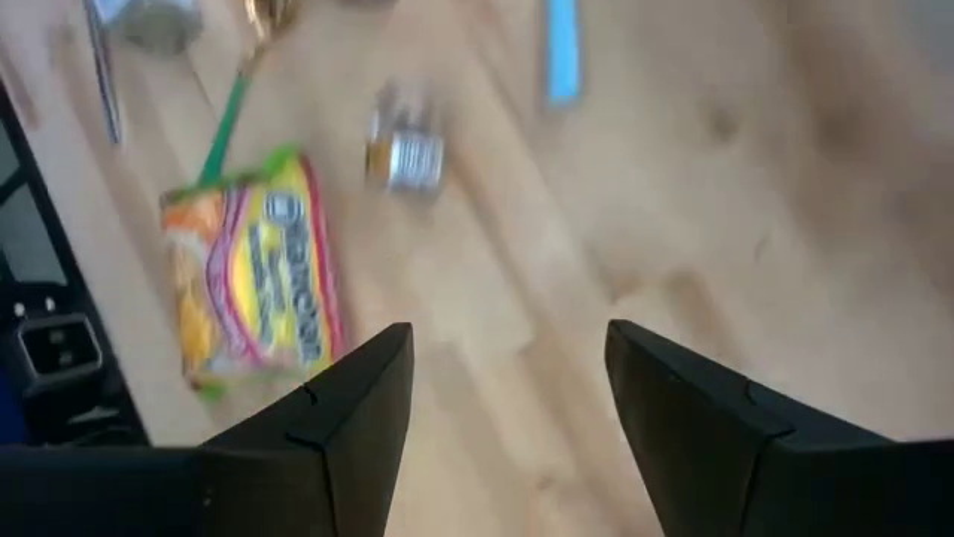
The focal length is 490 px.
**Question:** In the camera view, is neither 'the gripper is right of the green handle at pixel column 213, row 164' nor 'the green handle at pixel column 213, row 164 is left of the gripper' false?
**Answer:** yes

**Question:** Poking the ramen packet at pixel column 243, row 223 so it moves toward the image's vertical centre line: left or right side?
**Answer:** left

